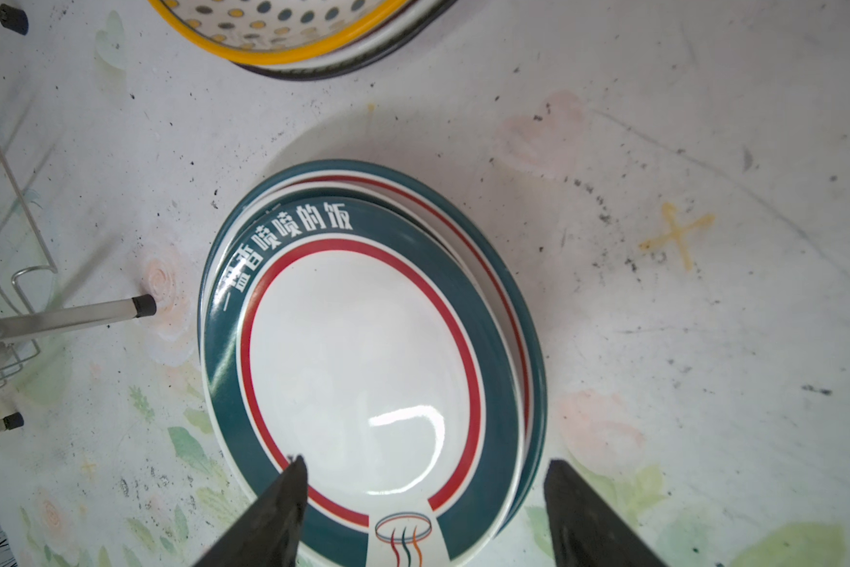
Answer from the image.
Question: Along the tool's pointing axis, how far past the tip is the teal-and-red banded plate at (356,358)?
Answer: 8.5 centimetres.

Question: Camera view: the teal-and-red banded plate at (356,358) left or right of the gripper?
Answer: Left.

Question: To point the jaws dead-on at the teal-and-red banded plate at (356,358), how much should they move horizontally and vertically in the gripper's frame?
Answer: Left 3.7 centimetres and down 2.3 centimetres.

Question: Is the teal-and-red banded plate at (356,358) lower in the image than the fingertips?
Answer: No.

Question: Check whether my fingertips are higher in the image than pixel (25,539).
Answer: Yes.

